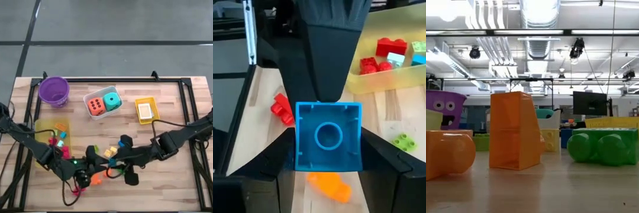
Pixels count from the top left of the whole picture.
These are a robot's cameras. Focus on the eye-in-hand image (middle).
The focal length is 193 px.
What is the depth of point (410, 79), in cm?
36.9
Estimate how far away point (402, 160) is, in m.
0.067
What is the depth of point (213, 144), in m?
0.628
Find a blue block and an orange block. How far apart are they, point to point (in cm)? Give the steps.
Blue block: pixel (328, 137), depth ≈ 9.3 cm
Orange block: pixel (328, 183), depth ≈ 26.3 cm
Difference in the image plane ≈ 9.3 cm
Depth difference = 26.3 - 9.3 = 17.0 cm
Straight-line distance = sqrt(difference in the image plane^2 + depth difference^2) = sqrt(9.3^2 + 17.0^2) = 19.4 cm
